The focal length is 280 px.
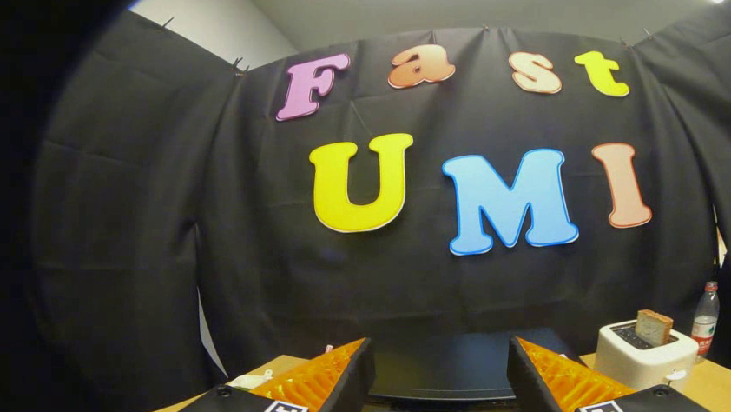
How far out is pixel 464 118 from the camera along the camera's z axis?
2.405ft

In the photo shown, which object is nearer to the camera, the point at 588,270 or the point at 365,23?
the point at 588,270

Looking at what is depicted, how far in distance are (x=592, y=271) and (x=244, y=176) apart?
44.75 inches

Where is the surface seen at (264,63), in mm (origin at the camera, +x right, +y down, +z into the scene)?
(-718, -1008, 1445)

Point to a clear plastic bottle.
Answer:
(705, 317)

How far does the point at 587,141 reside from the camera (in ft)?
1.980

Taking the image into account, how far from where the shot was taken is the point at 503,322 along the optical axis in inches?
22.75

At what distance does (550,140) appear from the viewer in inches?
25.23

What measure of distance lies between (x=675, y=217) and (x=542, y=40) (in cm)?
88.4

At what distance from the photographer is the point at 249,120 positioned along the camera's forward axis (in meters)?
0.992

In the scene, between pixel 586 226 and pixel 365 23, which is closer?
pixel 586 226

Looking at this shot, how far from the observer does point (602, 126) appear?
594 millimetres

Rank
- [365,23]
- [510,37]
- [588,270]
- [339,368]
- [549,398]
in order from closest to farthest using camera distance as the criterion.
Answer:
[549,398] < [339,368] < [588,270] < [510,37] < [365,23]

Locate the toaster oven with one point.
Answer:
(449, 395)

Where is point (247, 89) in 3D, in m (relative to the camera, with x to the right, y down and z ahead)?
(-0.570, -0.582, 1.064)

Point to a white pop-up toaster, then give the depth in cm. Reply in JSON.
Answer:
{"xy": [645, 354], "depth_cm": 17.4}

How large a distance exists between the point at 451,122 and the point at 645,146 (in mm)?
654

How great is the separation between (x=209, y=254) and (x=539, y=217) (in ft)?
3.559

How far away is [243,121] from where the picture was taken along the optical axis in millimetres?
1003

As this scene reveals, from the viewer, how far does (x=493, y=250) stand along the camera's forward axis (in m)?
0.626
